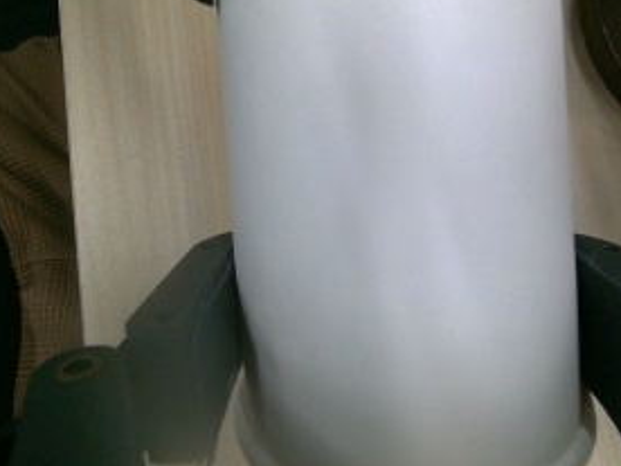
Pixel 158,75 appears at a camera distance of 6.4 in.
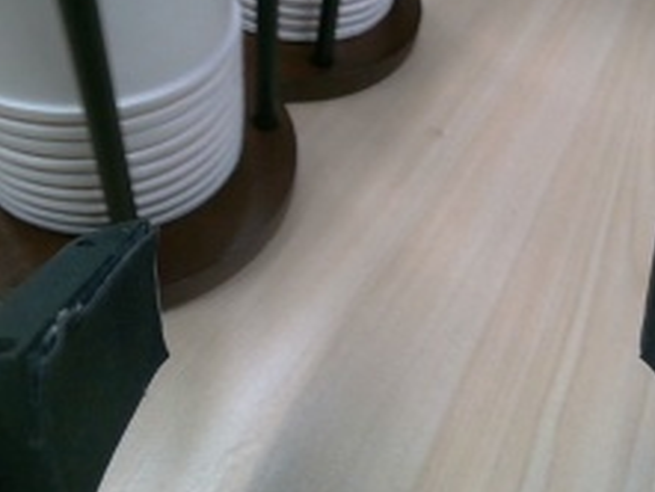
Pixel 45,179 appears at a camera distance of 6.0 in.
